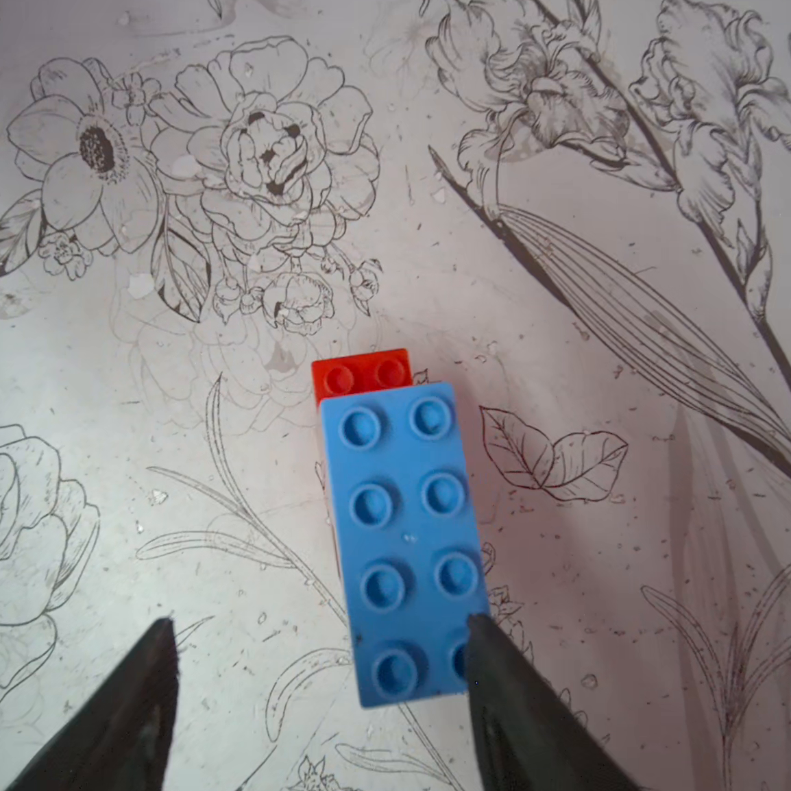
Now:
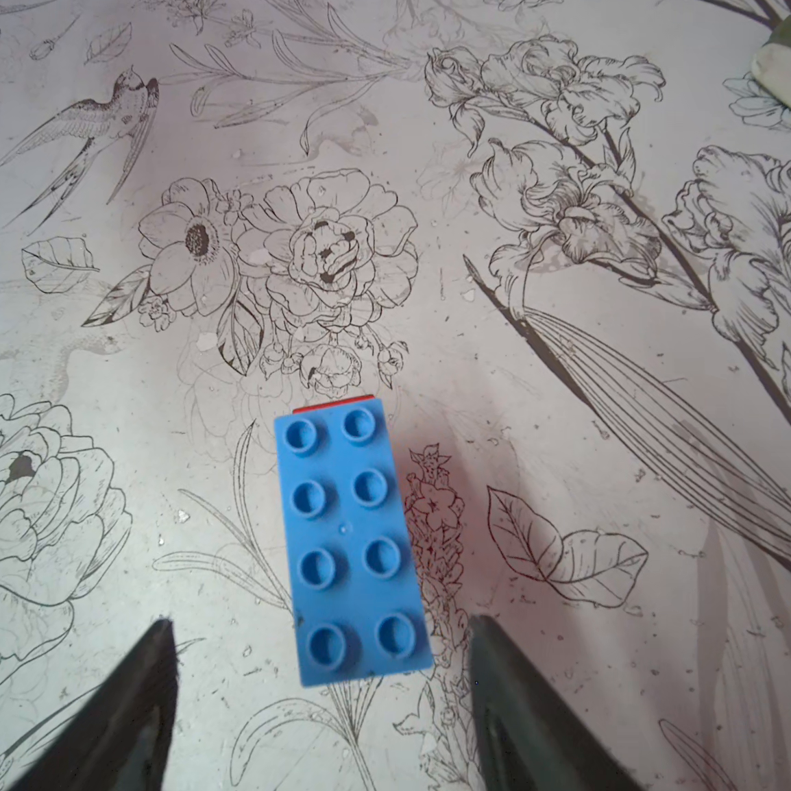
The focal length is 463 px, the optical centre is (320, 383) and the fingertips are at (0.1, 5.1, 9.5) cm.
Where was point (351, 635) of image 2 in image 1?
[420, 659]
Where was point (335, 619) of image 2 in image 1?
[400, 639]
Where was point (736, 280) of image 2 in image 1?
[698, 154]
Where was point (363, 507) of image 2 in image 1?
[434, 517]
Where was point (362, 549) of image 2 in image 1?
[435, 567]
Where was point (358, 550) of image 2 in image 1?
[428, 566]
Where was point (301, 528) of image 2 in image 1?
[362, 539]
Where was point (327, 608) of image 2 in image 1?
[390, 627]
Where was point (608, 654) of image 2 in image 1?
[598, 542]
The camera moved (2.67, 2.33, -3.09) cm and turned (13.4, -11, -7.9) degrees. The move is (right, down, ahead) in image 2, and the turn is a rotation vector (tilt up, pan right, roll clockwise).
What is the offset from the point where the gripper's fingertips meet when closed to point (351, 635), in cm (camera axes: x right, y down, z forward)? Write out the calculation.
Same point in image 1: (420, 659)
Lens distortion: small
With the camera's turn undone = (420, 659) rotated by (-13.4, 11, 7.9) degrees = (491, 882)
Parallax in y = 882 - 635 = 247 px
Pixels from centre = 882 - 383 = 499 px
Depth = (focal length * move down - pixels from centre * move ahead) / parallax = (463 * 2.33 - 499 * (-3.09)) / 247 = (1078.79 - (-1541.91)) / 247 = 2620.7 / 247 = 10.6 cm
Right of the camera ≈ 0.7 cm
Down from the camera ≈ 5.4 cm
From the fingertips = (right, down, depth) - fingertips = (0.7, 5.4, 10.6) - (0.1, 5.1, 9.5) = (0.6, 0.3, 1.1) cm
If I closed now, would that point be between the fingertips? maybe
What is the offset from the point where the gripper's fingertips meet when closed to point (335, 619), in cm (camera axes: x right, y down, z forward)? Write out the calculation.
Same point in image 1: (400, 639)
Lens distortion: small
With the camera's turn undone = (400, 639) rotated by (-13.4, 11, 7.9) degrees = (467, 843)
Parallax in y = 843 - 619 = 224 px
Pixels from centre = 843 - 383 = 460 px
Depth = (focal length * move down - pixels from centre * move ahead) / parallax = (463 * 2.33 - 460 * (-3.09)) / 224 = (1078.79 - (-1421.4)) / 224 = 2500.19 / 224 = 11.2 cm
Right of the camera ≈ 0.3 cm
Down from the camera ≈ 5.3 cm
From the fingertips = (right, down, depth) - fingertips = (0.3, 5.3, 11.2) - (0.1, 5.1, 9.5) = (0.2, 0.2, 1.7) cm
If I closed now, would that point be between the fingertips? maybe
